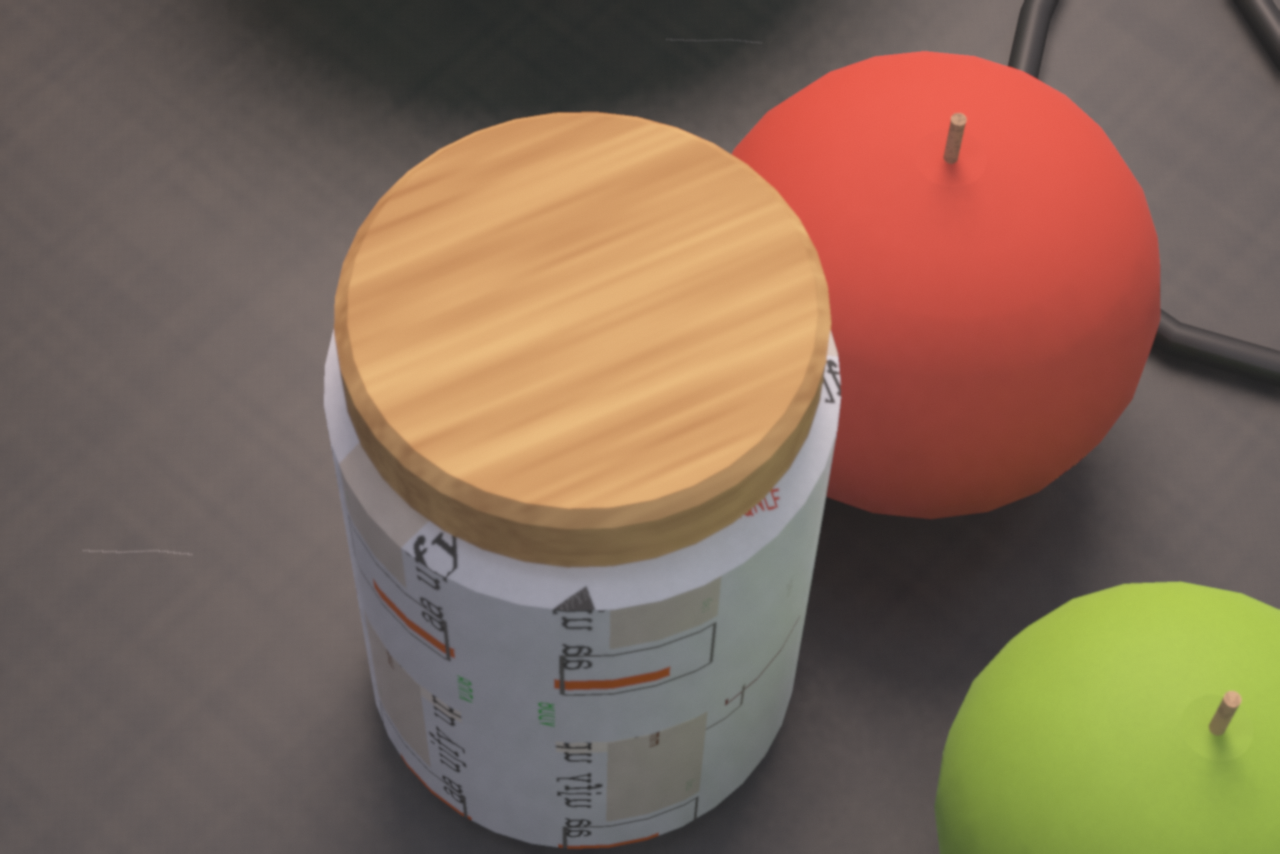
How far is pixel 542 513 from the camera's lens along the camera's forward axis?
32.7cm

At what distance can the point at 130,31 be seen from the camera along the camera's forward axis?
20.17 inches

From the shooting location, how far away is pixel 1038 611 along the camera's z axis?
449 mm

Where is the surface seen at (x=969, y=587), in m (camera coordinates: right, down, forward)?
(0.059, 0.029, 0.451)

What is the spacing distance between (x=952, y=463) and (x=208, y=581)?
13.6 centimetres

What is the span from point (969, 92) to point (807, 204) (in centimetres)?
3.4

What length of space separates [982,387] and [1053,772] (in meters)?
0.07

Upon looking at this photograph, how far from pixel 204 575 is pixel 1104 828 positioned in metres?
0.17

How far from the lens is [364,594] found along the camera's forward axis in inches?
15.06

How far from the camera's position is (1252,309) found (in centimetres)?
48.3

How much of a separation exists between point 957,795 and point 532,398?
100 mm

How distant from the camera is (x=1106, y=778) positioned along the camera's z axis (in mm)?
364

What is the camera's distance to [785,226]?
350 millimetres

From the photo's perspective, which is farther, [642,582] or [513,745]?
[513,745]

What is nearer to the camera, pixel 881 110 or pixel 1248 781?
pixel 1248 781

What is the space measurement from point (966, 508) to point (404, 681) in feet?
0.34

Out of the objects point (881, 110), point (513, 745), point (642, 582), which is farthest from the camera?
point (881, 110)

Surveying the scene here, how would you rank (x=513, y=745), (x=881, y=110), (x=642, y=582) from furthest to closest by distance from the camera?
(x=881, y=110) → (x=513, y=745) → (x=642, y=582)

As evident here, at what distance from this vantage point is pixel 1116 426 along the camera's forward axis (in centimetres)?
46.9

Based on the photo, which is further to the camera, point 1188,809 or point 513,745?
point 513,745

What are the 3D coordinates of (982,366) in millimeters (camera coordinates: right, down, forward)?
(55, -10, 402)

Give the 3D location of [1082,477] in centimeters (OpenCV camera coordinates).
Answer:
(8.2, 0.9, 46.3)

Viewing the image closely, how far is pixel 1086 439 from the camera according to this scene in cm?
42.3
